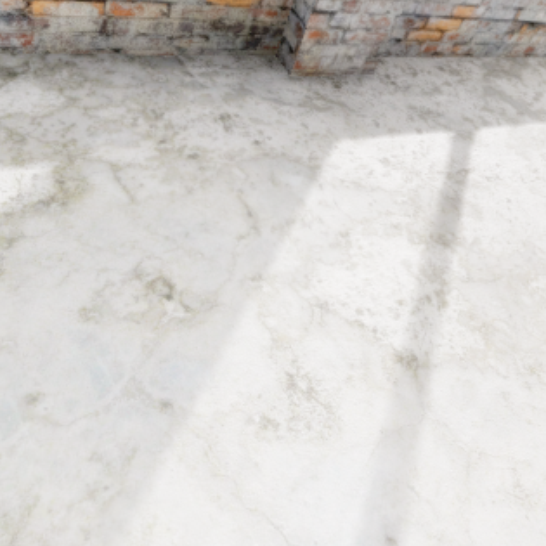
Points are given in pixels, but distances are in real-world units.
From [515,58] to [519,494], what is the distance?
11.2 ft

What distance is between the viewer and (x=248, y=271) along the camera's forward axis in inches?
83.7

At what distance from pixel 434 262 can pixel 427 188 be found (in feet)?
1.63

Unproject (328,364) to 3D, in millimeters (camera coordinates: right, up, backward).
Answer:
(198, -299, -1981)

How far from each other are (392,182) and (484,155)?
0.77 m

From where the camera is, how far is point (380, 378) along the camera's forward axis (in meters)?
2.00

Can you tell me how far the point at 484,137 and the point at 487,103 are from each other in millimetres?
446

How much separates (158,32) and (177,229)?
1.21 m

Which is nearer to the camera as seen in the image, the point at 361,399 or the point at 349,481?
the point at 349,481

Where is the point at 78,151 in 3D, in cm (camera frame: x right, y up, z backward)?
(-79, 51, -226)

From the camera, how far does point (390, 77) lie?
3.33m

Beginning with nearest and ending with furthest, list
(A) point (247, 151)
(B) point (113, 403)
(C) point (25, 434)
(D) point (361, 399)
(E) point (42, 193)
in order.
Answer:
(C) point (25, 434), (B) point (113, 403), (D) point (361, 399), (E) point (42, 193), (A) point (247, 151)

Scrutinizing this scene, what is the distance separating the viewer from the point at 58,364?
1.74 meters

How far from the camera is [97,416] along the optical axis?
168 cm

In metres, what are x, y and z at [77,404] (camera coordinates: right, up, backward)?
(-0.55, -0.36, -1.69)

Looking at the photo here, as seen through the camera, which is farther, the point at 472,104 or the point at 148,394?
the point at 472,104

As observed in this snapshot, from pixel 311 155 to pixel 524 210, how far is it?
118cm

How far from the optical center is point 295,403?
1.87m

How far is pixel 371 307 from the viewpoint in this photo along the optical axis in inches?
85.8

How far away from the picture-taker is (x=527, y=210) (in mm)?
2848

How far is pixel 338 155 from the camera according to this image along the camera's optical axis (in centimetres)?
270

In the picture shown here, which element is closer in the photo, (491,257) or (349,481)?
(349,481)

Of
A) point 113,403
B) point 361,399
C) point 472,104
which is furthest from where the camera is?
point 472,104
